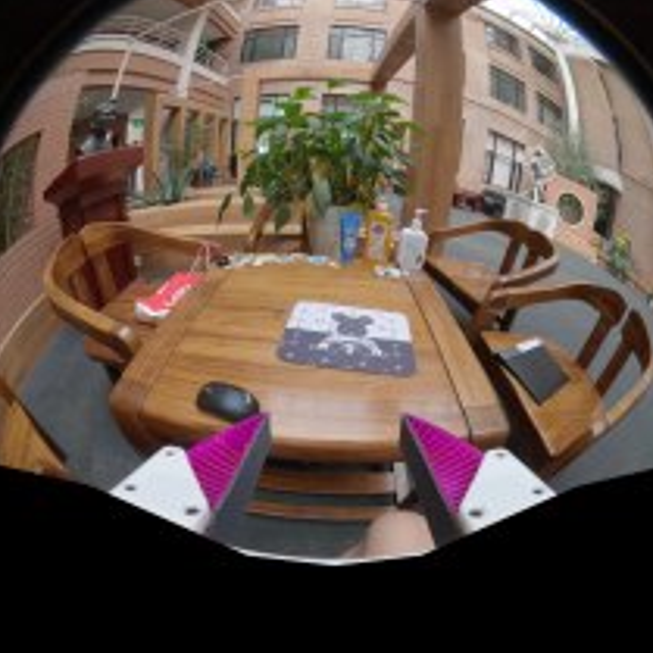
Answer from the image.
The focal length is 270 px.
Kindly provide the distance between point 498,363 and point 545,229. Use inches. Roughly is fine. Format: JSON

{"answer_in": 224}

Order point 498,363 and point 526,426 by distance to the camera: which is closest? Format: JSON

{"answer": "point 526,426"}

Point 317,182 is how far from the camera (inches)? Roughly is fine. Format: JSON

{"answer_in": 39}

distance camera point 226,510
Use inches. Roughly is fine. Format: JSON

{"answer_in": 3}

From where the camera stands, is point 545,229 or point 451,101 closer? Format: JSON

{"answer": "point 451,101"}

